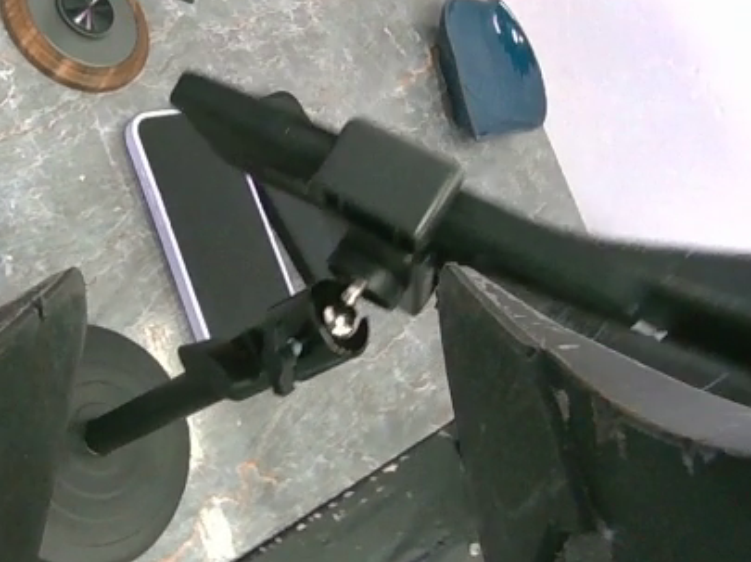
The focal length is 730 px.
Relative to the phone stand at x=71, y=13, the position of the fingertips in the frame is lower.
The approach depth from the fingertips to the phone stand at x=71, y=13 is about 267mm.
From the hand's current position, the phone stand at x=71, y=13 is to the left.
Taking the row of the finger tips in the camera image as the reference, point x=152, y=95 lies above it.
